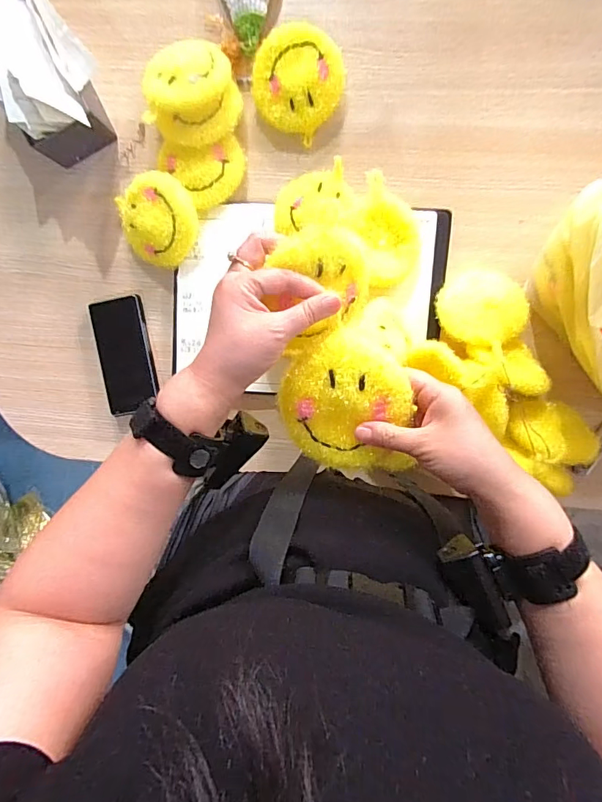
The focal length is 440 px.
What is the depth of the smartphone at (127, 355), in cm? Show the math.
Edges: (112, 298), (136, 410)
Physical size parallel to the image plane ≈ 16.2 cm
Size in the image = sqrt((136 - 112)^2 + (410 - 298)^2) = 115 px
Depth = focal length * physical size / size in the image = 440 * 16.2 / 115 = 62.0 cm
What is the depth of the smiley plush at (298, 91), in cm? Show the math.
Edges: (306, 22), (306, 147)
Physical size parallel to the image plane ≈ 15.7 cm
Size in the image = 147 - 22 = 125 px
Depth = focal length * physical size / size in the image = 440 * 15.7 / 125 = 55.3 cm
